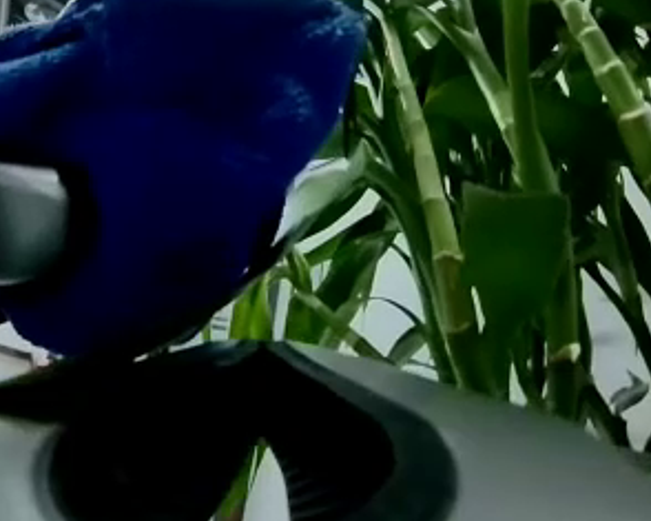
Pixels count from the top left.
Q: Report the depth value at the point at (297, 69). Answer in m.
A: It's about 0.058 metres away.
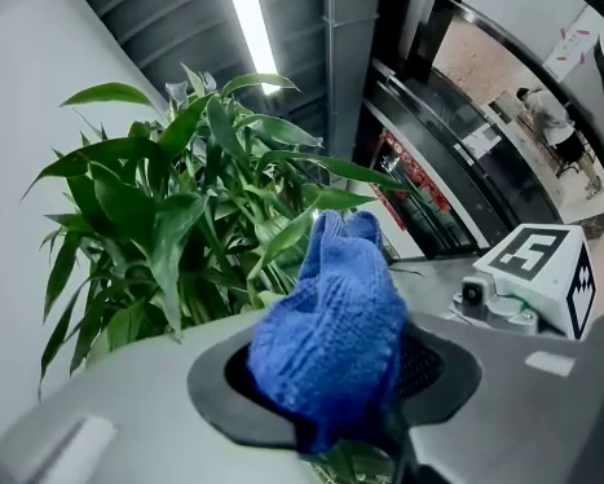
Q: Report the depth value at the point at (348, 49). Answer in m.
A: It's about 1.430 metres away.
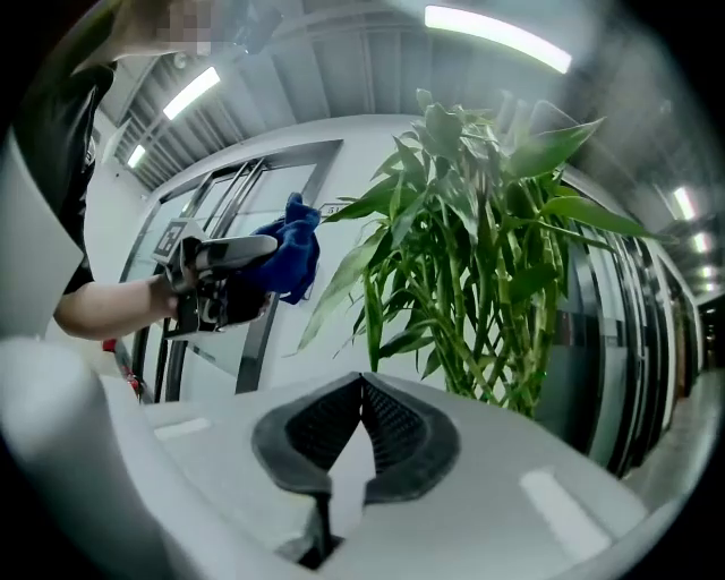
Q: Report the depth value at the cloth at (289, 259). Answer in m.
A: It's about 0.178 metres away.
